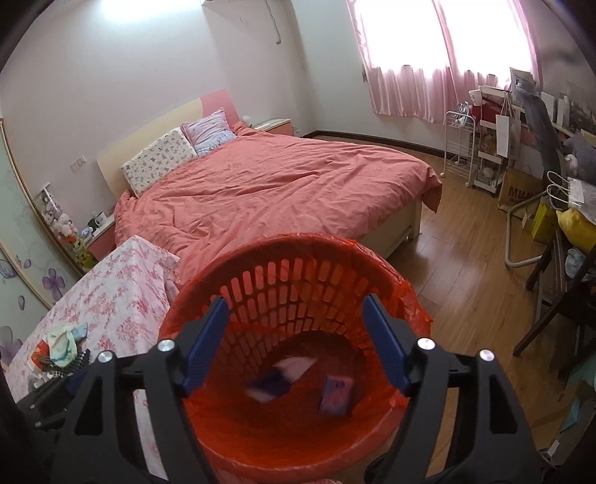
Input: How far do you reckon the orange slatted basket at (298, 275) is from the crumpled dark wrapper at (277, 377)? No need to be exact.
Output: approx. 16cm
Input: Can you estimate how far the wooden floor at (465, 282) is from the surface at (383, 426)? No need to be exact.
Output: approx. 108cm
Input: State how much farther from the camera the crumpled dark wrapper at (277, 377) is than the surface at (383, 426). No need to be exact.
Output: approx. 19cm
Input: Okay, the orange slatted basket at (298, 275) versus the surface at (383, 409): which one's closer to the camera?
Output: the surface at (383, 409)
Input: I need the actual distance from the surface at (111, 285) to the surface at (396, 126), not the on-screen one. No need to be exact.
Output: approx. 254cm
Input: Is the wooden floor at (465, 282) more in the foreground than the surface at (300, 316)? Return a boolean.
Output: false
